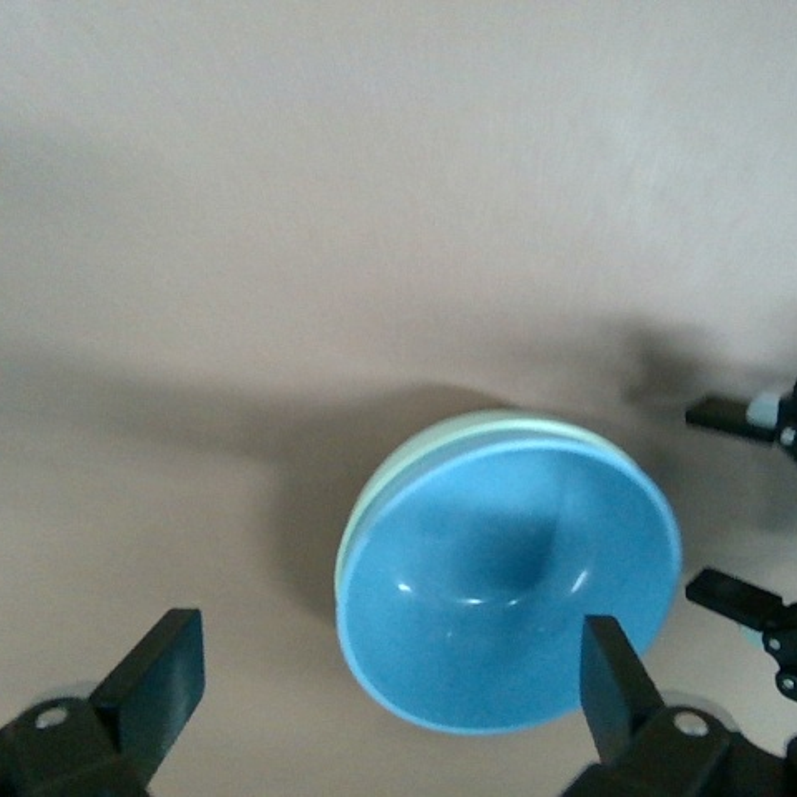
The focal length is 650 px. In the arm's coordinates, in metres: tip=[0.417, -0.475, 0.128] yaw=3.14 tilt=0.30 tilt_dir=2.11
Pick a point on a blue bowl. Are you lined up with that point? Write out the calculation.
Blue bowl: pixel (508, 585)
Where the gripper would land: (372, 511)
Offset right in the picture ≈ 0.064 m
Offset up in the picture ≈ -0.069 m
Picture right, in the arm's axes = (cos(yaw), sin(yaw)) = (cos(3.14), sin(3.14)) = (-1.000, 0.002)
Picture up, in the arm's axes = (-sin(yaw), cos(yaw)) = (-0.002, -1.000)
Move = offset right × picture right + offset up × picture up = 0.064 × (-1.000, 0.002) + (-0.069) × (-0.002, -1.000) = (-0.064, 0.069) m
Target = tip + move = (0.417, -0.475) + (-0.064, 0.069) = (0.353, -0.406) m
Length of the move = √((-0.064)² + 0.069²) = 0.094 m
Lined up (within 0.02 m)? 0.094 ≥ 0.02, so no
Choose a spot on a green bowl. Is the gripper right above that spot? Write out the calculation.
Green bowl: pixel (410, 450)
Where the gripper would land: (372, 511)
Offset right in the picture ≈ 0.017 m
Offset up in the picture ≈ 0.013 m
Picture right, in the arm's axes = (cos(yaw), sin(yaw)) = (cos(3.14), sin(3.14)) = (-1.000, 0.002)
Picture up, in the arm's axes = (-sin(yaw), cos(yaw)) = (-0.002, -1.000)
Move = offset right × picture right + offset up × picture up = 0.017 × (-1.000, 0.002) + 0.013 × (-0.002, -1.000) = (-0.017, -0.013) m
Target = tip + move = (0.417, -0.475) + (-0.017, -0.013) = (0.400, -0.488) m
Length of the move = √((-0.017)² + (-0.013)²) = 0.021 m
Lined up (within 0.02 m)? 0.021 ≥ 0.02, so no
